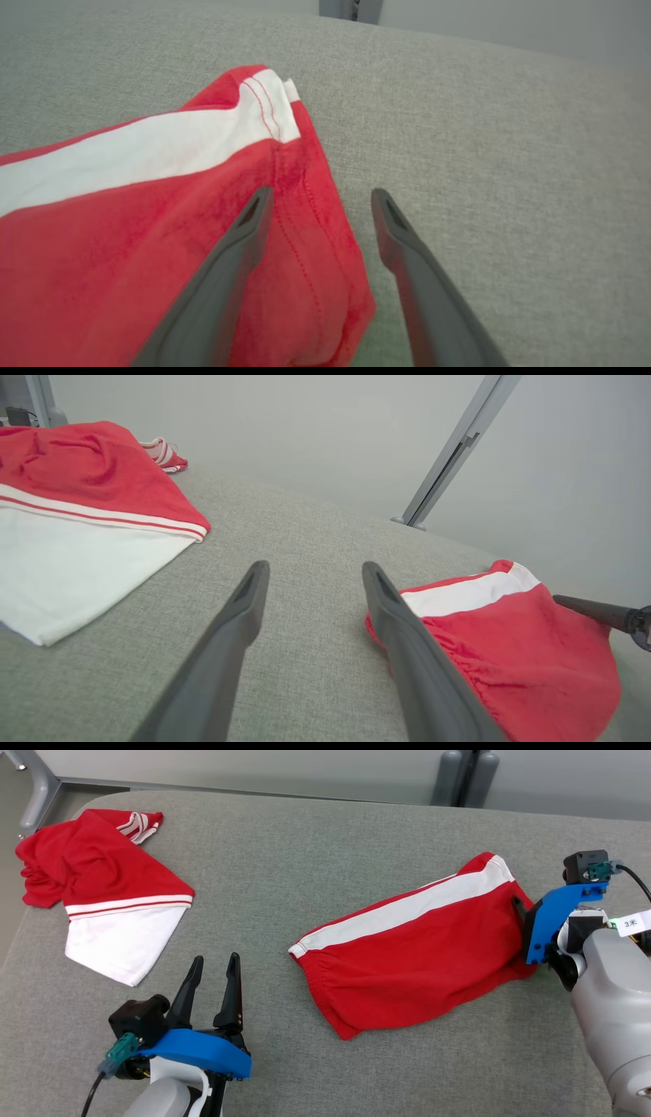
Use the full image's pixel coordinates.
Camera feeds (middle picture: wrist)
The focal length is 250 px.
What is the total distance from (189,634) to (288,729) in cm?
8.9

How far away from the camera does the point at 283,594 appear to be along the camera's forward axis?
215 millimetres

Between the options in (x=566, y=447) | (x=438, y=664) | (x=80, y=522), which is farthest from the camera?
(x=566, y=447)

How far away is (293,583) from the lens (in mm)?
226

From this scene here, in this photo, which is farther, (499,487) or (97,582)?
(499,487)

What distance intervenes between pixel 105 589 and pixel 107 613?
18 mm

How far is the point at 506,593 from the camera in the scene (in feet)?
0.918

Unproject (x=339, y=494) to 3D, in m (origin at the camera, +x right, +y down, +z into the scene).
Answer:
(0.041, -0.158, 0.685)

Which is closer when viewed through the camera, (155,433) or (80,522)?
(80,522)

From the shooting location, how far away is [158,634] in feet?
0.535

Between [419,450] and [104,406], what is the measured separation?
0.790 metres

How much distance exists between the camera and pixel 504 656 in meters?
0.208

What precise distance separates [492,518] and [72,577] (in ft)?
2.757

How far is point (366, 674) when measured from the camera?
183 millimetres

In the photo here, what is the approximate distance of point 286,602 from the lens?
210mm

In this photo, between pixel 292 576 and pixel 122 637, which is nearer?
pixel 122 637

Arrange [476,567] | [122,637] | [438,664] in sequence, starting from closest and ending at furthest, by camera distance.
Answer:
1. [438,664]
2. [122,637]
3. [476,567]

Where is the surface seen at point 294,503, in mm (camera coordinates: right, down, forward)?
(-43, -68, 346)

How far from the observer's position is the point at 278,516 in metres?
0.305

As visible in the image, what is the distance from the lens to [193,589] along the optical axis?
193 mm

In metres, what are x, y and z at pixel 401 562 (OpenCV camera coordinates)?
(0.094, 0.013, 0.305)

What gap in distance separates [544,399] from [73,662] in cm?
82.4

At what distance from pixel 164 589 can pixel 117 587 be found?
1.17 inches
